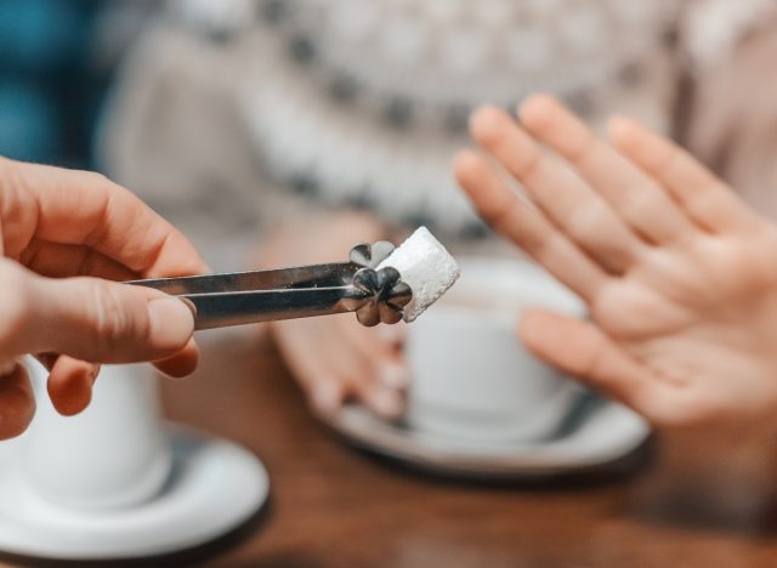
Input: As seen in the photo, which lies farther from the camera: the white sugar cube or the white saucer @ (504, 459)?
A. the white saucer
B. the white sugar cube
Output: A.
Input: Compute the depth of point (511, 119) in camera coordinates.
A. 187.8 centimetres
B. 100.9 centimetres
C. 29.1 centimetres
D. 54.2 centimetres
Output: D.
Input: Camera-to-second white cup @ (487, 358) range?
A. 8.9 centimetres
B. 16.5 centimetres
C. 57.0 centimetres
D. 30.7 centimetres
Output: C.
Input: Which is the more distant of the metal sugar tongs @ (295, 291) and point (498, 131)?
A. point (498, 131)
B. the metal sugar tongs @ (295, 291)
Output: A.
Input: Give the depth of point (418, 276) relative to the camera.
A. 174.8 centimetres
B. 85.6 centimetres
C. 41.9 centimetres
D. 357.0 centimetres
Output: C.
